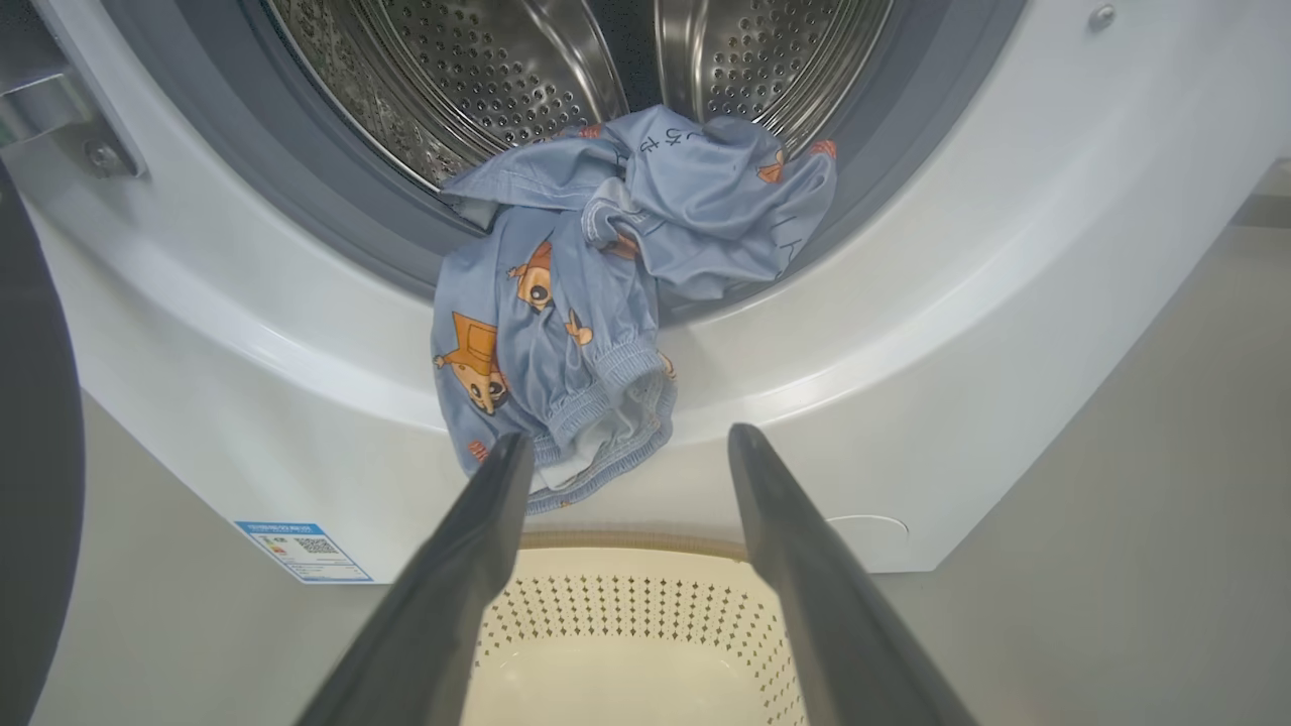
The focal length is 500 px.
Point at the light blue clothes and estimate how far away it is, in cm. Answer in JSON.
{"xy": [604, 283], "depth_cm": 20.0}
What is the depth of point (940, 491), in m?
0.313
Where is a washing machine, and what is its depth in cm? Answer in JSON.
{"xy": [908, 352], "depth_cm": 23.9}
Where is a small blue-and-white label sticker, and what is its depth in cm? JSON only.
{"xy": [304, 551], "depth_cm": 36.8}
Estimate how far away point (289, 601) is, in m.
0.424
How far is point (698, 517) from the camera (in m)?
0.332
